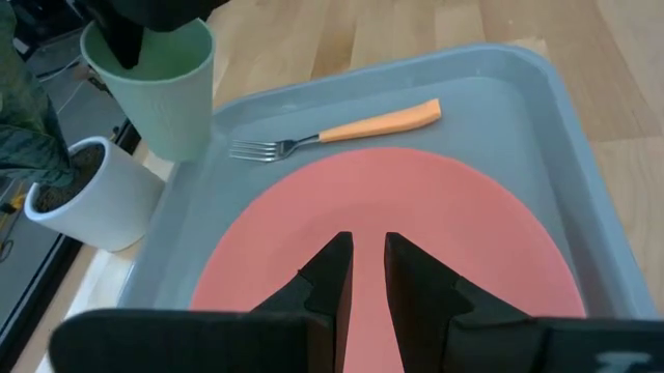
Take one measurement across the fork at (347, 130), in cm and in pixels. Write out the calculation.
Physical size ≈ 21.7 cm
Endpoints: (229, 155), (440, 112)
Apparent size = √((440 - 229)² + (155 - 112)²) = 215 px
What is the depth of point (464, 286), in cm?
6.8
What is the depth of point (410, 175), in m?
0.258
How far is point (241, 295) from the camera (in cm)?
24.9
